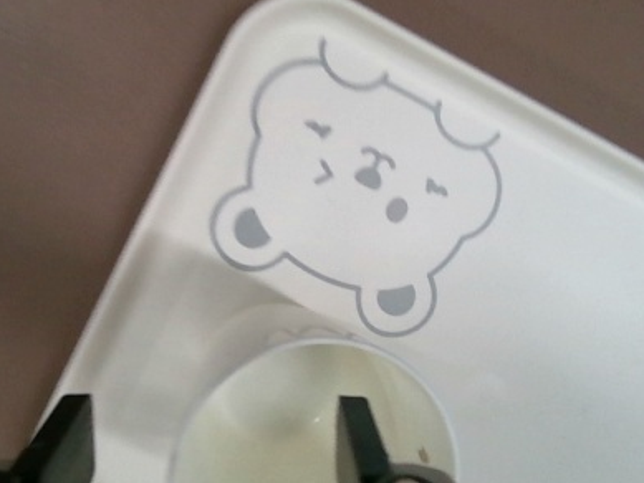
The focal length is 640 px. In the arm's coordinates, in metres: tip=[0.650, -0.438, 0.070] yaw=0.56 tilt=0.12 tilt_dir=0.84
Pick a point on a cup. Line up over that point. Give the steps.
Cup: at (282, 480)
Going straight down, the gripper lands at: (203, 367)
Gap right in the picture ≈ 0.011 m
Gap up in the picture ≈ 0.013 m (as if seen from straight overhead; perspective puts the point's pixel below the landing spot)
Picture right, in the arm's axes = (cos(yaw), sin(yaw)) = (cos(0.56), sin(0.56)) = (0.847, 0.531)
Picture up, in the arm's axes = (-sin(yaw), cos(yaw)) = (-0.531, 0.847)
Move = gap right * picture right + gap up * picture up = 0.011 * (0.847, 0.531) + 0.013 * (-0.531, 0.847) = (0.002, 0.017) m
Goal = tip + move = (0.650, -0.438) + (0.002, 0.017) = (0.652, -0.421) m
Distance to move = sqrt(0.002^2 + 0.017^2) = 0.017 m
Lined up to begin with (within 0.02 m)? 0.017 < 0.02, so yes
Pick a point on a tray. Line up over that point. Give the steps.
Tray: at (613, 298)
Going straight down, the gripper lands at: (203, 367)
Gap right in the picture ≈ 0.165 m
Gap up in the picture ≈ 0.017 m
Picture right, in the arm's axes = (cos(yaw), sin(yaw)) = (cos(0.56), sin(0.56)) = (0.847, 0.531)
Picture up, in the arm's axes = (-sin(yaw), cos(yaw)) = (-0.531, 0.847)
Move = gap right * picture right + gap up * picture up = 0.165 * (0.847, 0.531) + 0.017 * (-0.531, 0.847) = (0.131, 0.102) m
Goal = tip + move = (0.650, -0.438) + (0.131, 0.102) = (0.781, -0.336) m
Distance to move = sqrt(0.131^2 + 0.102^2) = 0.166 m
Lined up to begin with (within 0.02 m)? 0.166 >= 0.02, so no
